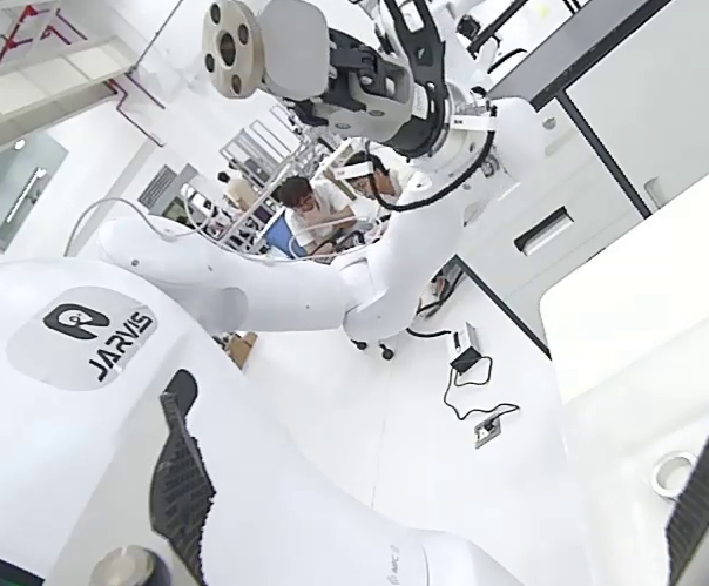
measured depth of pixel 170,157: 659.1 centimetres
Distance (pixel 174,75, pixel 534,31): 400.7 centimetres
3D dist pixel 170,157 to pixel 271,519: 662.6 centimetres
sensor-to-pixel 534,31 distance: 358.8 centimetres
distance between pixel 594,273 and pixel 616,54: 38.3 centimetres
